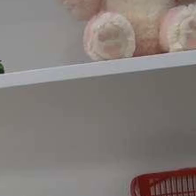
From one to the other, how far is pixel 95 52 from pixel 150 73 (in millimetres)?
236

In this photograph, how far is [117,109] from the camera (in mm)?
704

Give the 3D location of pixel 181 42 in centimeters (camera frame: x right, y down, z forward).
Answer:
(11.2, -7.4, 47.8)

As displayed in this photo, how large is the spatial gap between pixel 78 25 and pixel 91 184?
32.4 cm

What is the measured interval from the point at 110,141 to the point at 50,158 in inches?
5.18

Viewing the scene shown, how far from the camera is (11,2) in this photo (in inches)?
27.41

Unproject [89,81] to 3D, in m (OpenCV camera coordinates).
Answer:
(-0.018, -0.033, 0.703)

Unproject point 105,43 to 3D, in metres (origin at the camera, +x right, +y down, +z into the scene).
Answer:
(0.010, -0.072, 0.473)

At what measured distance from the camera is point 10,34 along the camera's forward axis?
2.304 feet

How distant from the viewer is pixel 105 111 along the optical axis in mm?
705

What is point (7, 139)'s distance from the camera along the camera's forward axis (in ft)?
2.376

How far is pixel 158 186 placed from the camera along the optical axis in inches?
27.61

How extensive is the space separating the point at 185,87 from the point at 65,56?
0.245 metres

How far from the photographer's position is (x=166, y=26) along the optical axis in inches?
19.63

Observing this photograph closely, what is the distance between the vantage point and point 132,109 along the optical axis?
0.702 m

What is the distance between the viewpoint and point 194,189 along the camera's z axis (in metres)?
0.695

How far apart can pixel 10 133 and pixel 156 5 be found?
39.0cm
